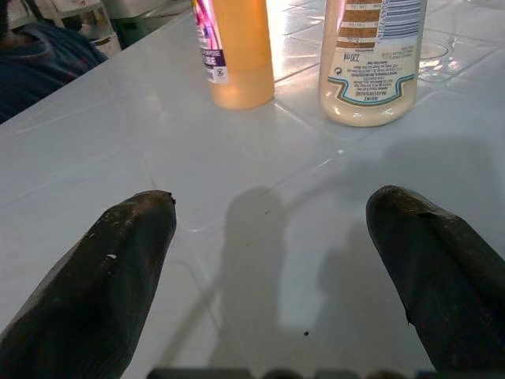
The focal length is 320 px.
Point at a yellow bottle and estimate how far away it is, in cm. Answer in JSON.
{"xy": [232, 27], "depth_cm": 20.9}
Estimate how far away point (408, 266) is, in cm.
8.1
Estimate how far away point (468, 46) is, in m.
0.283
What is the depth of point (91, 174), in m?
0.210
